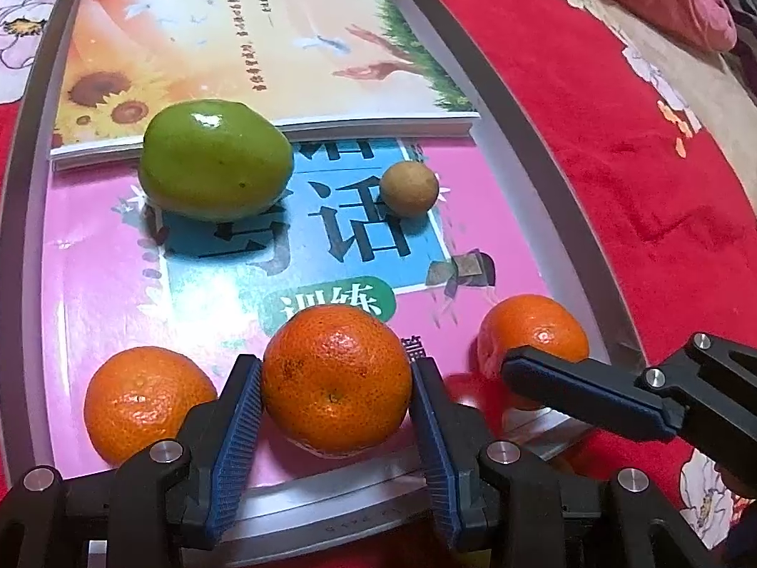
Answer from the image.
**Judging from the image, how far is the small brown fruit near (410, 189) from the green fruit near (215, 163), in millimetres? Roughly is fine.**
77 mm

**Judging from the image, how far is the shallow grey tray near (322, 498) from the orange near (334, 369), in millimetres? Roughly is fine.**
55 mm

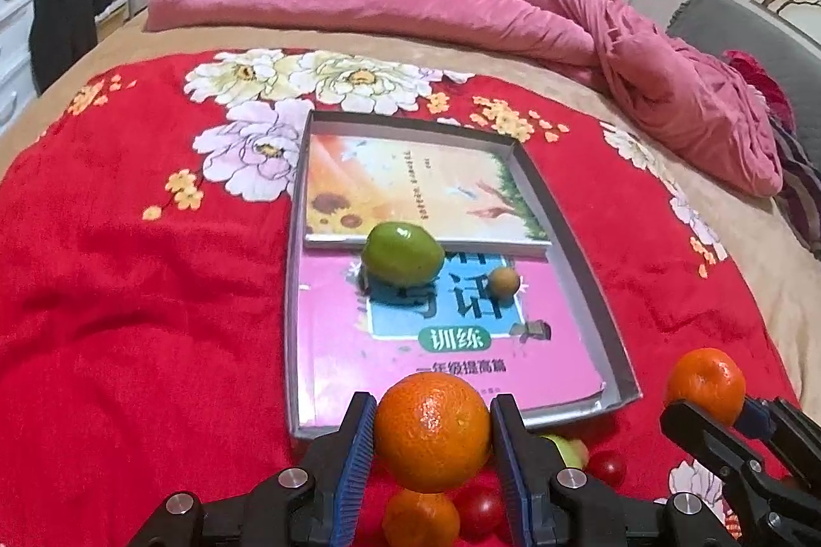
**Judging from the image, how far is the red flowered blanket near (114, 334) from the green fruit near (401, 255), in millimetres? Roughly is fine.**
206 mm

